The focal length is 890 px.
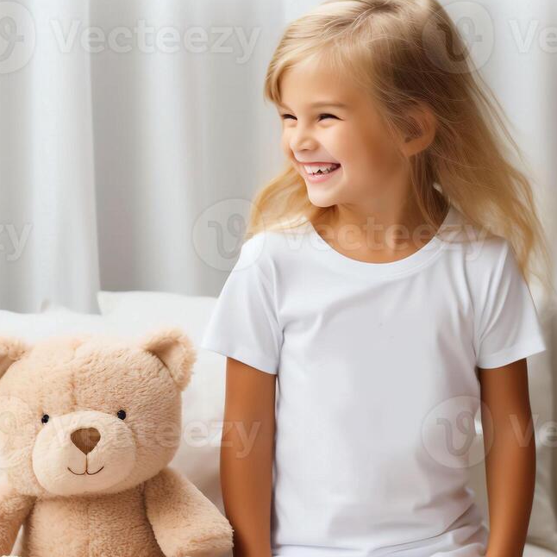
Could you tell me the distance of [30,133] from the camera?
1.45m

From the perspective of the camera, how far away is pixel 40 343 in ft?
3.21

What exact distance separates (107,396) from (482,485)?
22.3 inches

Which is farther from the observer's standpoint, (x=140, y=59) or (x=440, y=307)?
(x=140, y=59)

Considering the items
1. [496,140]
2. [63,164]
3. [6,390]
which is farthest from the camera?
[63,164]

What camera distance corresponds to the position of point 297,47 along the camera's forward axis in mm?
1014

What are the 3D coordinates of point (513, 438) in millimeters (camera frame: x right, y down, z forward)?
(283, 192, 1065)

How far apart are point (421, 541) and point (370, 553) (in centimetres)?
7

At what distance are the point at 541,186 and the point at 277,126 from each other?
1.48 feet

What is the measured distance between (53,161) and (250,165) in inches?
12.5

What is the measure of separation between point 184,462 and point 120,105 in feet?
2.15

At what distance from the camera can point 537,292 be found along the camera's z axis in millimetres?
1421

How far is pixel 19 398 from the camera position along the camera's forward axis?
927 mm

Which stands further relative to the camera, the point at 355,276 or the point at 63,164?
the point at 63,164

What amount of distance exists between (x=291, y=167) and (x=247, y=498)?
42 cm

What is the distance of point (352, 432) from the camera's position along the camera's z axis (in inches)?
40.0

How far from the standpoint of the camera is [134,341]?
0.98 meters

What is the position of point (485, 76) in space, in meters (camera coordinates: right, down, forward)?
(0.35, -0.34, 1.47)

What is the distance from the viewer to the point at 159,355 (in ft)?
3.23

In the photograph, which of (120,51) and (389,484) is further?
(120,51)

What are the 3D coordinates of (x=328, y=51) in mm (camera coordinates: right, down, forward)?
(57, -256, 994)

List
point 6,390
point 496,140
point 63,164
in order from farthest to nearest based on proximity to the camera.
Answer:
point 63,164 > point 496,140 > point 6,390

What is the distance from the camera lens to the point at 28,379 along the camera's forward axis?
931 mm
